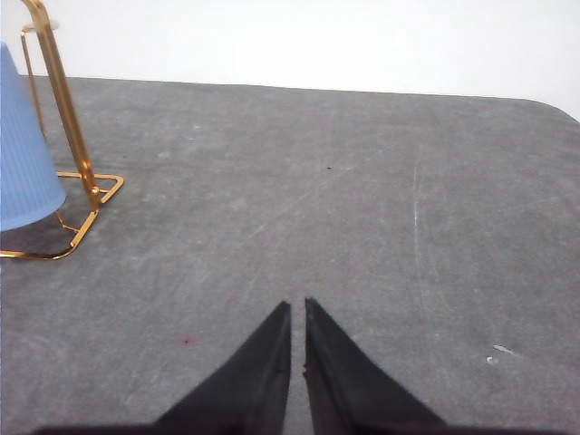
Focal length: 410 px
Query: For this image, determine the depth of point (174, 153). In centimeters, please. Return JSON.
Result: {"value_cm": 46.8}
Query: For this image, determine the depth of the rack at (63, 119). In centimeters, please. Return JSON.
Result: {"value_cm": 31.2}
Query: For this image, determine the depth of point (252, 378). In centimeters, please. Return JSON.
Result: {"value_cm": 8.1}
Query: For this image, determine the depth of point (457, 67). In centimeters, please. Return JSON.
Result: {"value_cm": 66.1}
